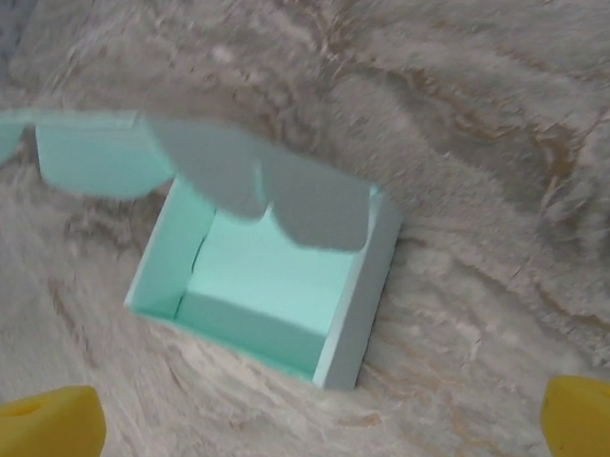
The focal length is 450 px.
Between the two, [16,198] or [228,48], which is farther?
[16,198]

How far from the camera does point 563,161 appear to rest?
0.224m

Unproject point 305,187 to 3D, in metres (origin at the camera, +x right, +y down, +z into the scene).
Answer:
(0.000, -0.016, 0.177)

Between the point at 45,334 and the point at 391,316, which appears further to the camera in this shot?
the point at 45,334

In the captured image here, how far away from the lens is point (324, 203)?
0.188m

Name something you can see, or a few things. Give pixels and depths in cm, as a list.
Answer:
- paper box (263, 284): 29.3 cm

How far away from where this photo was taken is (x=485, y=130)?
25.2 centimetres

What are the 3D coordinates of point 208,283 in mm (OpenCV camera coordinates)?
(-68, 38, 317)

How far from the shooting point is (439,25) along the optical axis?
291 mm

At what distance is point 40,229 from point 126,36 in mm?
230

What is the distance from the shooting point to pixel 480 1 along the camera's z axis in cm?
28.1

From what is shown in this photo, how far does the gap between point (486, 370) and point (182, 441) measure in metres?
0.195

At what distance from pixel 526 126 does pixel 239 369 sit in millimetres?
221

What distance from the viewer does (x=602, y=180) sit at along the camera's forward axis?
212mm

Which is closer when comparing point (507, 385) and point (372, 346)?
point (507, 385)

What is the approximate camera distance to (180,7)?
0.464m

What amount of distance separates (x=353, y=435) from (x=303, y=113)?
0.217 m

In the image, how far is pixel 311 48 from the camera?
0.346 meters
